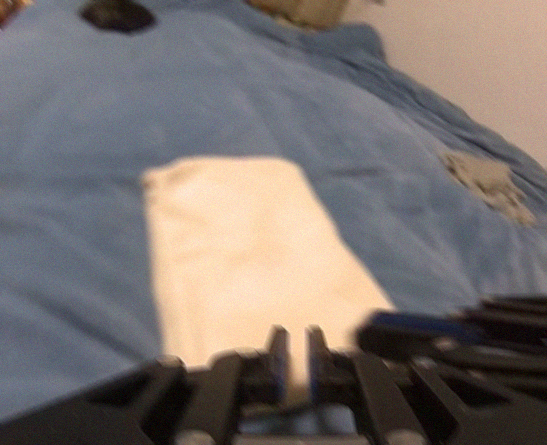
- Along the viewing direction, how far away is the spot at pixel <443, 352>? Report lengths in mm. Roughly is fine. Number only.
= 129
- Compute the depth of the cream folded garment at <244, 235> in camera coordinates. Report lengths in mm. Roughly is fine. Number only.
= 235
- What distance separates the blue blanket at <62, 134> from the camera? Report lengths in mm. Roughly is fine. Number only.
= 333
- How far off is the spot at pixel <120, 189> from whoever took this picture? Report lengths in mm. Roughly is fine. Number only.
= 290
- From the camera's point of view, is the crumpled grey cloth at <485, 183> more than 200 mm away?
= yes
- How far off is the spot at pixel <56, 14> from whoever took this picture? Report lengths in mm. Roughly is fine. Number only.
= 870
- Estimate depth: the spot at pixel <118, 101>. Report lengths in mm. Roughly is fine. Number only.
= 433
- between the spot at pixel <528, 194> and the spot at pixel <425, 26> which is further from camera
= spot at pixel <425, 26>
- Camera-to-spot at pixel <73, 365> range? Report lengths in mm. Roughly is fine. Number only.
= 150
